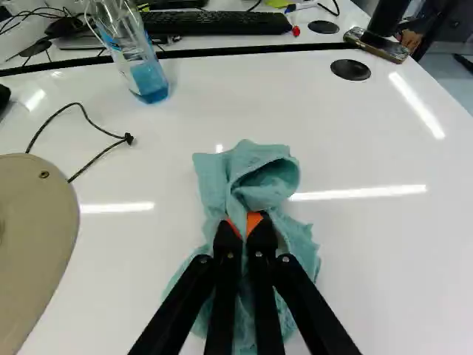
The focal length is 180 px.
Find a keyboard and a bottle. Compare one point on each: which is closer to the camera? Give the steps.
Keyboard: at (222, 24), depth ≈ 46.4 cm
Bottle: at (145, 69), depth ≈ 29.8 cm
Compare the depths: 29.8 < 46.4
Answer: bottle
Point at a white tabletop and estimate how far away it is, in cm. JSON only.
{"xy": [400, 245], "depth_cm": 21.1}
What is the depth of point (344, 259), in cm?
20.3
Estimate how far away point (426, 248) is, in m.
0.209
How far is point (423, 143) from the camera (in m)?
0.294
